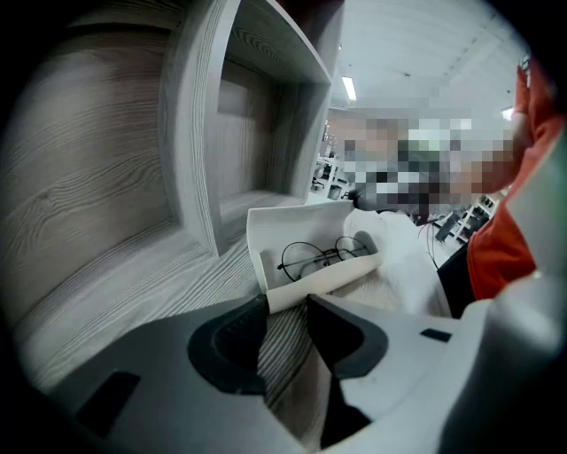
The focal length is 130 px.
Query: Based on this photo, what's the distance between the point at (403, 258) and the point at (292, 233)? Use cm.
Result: 21.4 cm
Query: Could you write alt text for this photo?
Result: A gripper reaches toward an open case holding thin-rimmed glasses on a grey wood-grain shelf.
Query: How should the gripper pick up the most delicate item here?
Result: Gently by the frame, without pressing the lenses.
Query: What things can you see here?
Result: A pair of glasses in an open white case, a grey wood-grain shelf unit, gripper jaws, and someone in orange beside a blurred room.
